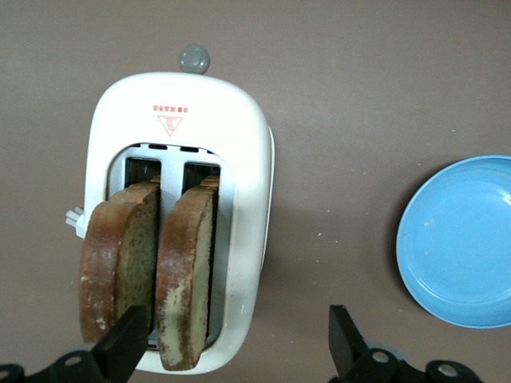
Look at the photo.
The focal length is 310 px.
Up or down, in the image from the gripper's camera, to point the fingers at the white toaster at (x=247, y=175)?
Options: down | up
up
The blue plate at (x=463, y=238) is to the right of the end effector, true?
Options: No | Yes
Yes
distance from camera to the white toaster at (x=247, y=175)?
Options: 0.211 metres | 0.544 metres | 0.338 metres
0.211 metres
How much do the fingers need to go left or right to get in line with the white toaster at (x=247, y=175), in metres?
Right by 0.003 metres
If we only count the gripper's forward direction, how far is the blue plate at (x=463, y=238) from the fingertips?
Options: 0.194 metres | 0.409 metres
0.194 metres
